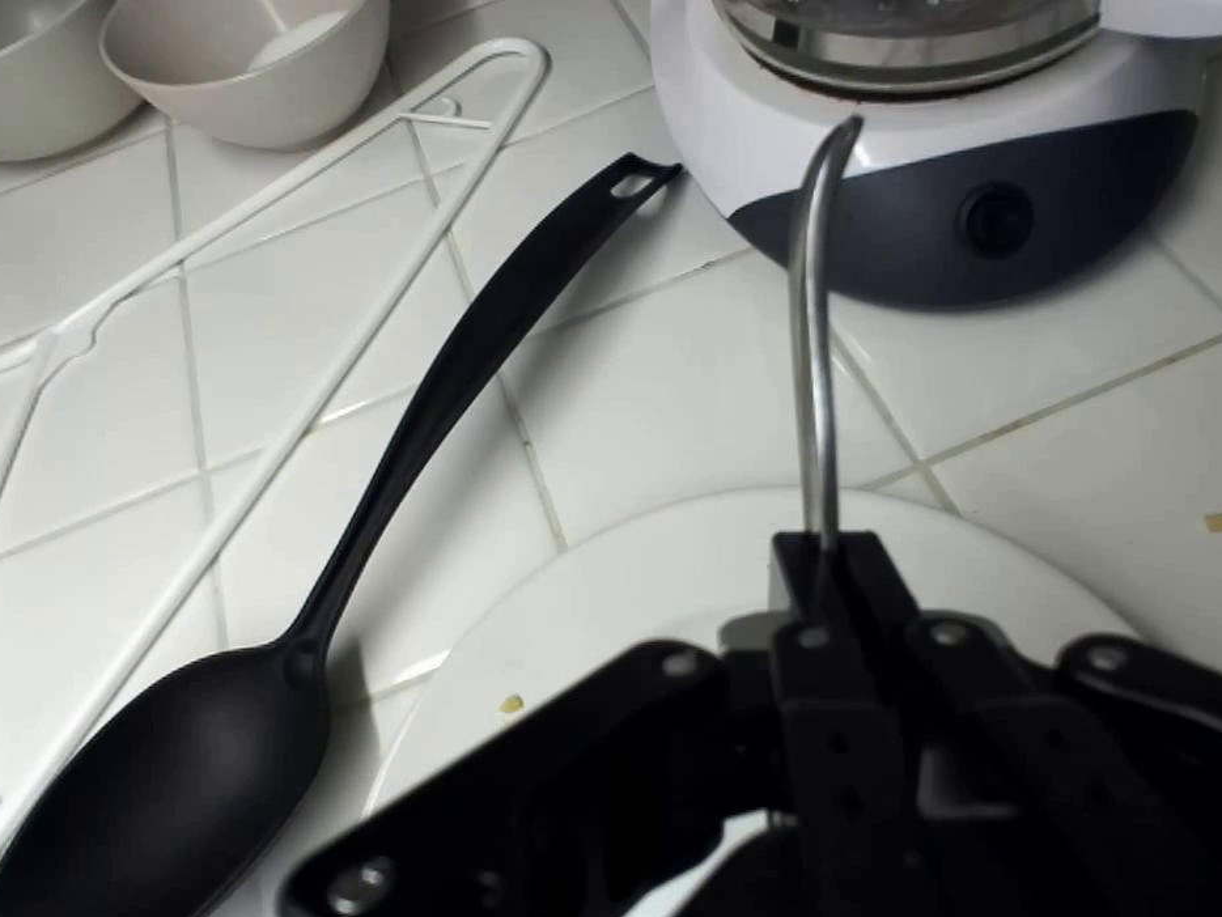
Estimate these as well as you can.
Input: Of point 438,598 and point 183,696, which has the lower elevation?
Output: point 438,598
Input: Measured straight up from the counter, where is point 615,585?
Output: roughly 1.6 centimeters
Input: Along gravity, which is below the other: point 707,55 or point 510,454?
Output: point 510,454
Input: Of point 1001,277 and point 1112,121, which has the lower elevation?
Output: point 1001,277
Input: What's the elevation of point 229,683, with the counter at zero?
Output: roughly 2.1 centimeters
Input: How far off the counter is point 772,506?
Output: roughly 2.0 centimeters
